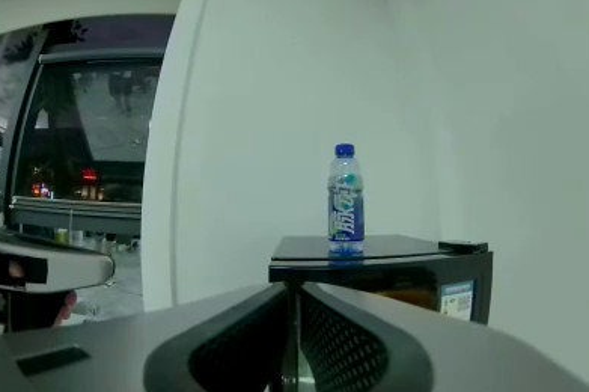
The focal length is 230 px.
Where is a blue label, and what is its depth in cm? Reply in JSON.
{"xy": [345, 199], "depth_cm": 41.4}
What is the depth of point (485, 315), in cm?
29.4
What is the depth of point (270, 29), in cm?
84.1
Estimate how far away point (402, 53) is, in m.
0.96
